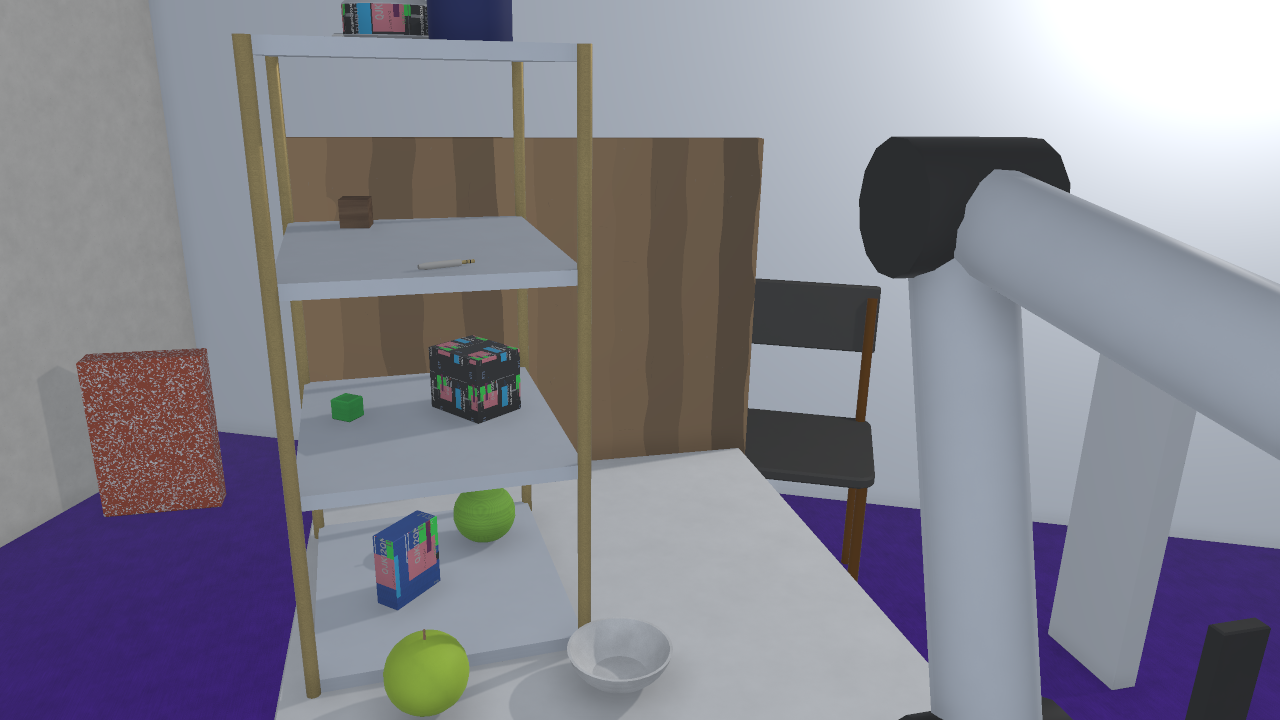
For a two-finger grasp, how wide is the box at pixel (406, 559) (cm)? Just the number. 7.3
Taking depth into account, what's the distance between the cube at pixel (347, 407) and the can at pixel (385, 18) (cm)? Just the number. 40.5
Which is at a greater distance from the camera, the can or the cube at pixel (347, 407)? cube
